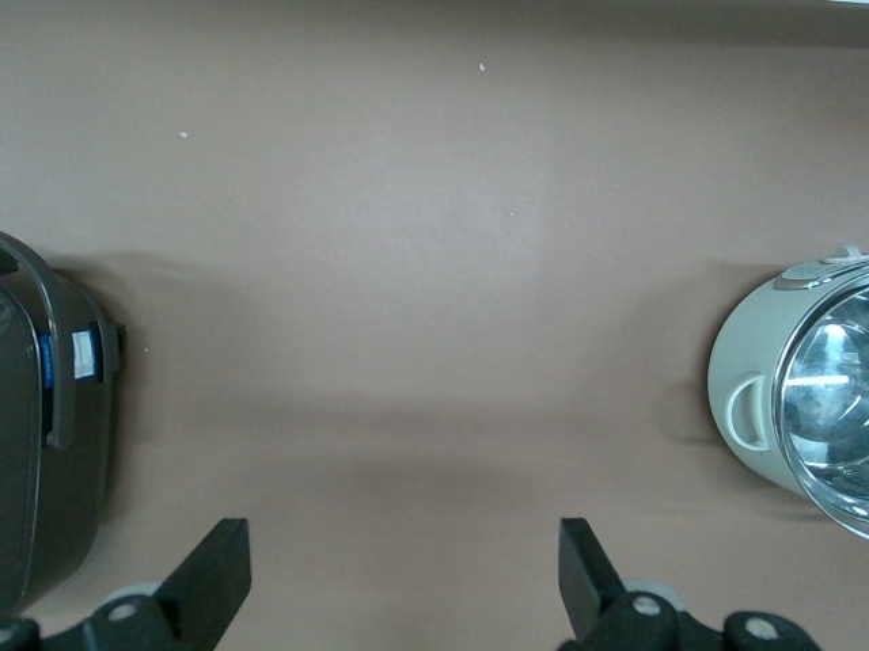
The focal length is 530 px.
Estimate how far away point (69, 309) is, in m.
0.487
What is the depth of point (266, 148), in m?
0.577
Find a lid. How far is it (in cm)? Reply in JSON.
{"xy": [822, 423], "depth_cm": 55.7}
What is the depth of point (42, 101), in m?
0.571
